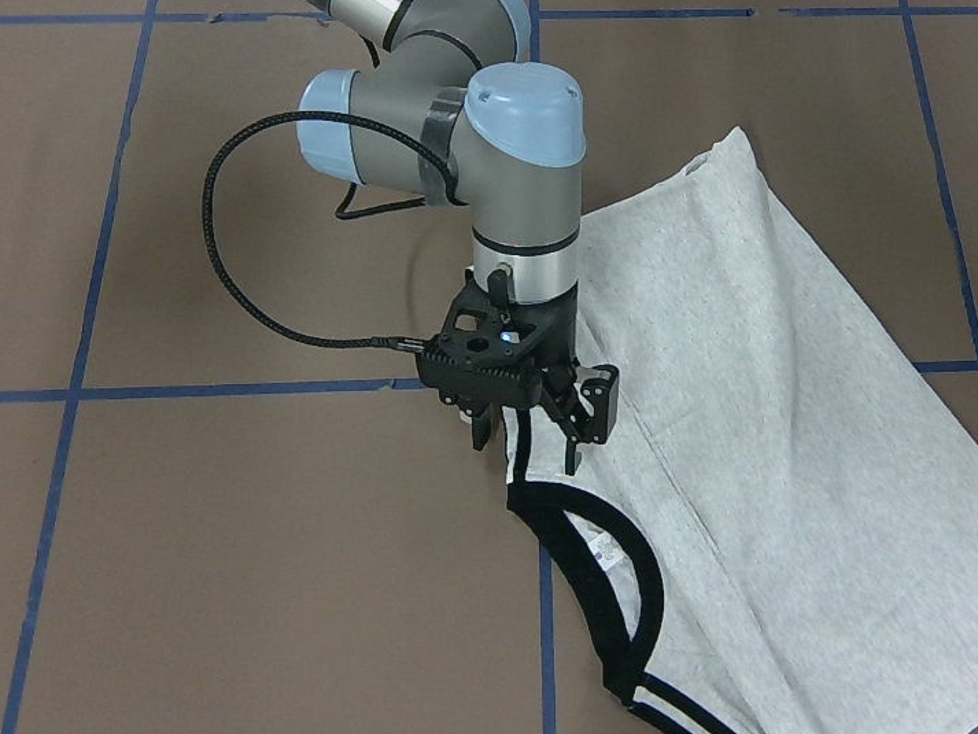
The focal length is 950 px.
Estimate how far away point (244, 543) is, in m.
0.767
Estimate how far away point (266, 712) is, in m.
0.719
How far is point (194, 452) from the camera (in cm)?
79.3
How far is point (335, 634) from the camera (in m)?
0.743
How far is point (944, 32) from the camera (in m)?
1.015
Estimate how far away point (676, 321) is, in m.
0.853
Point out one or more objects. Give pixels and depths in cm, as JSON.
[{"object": "grey cartoon print t-shirt", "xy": [814, 559], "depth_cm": 77.0}]
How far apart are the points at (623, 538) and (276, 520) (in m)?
0.285
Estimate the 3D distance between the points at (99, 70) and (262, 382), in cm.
38.4
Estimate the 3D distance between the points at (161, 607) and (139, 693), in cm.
6.2
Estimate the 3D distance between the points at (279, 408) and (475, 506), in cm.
19.1
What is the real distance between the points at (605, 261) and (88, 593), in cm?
50.2
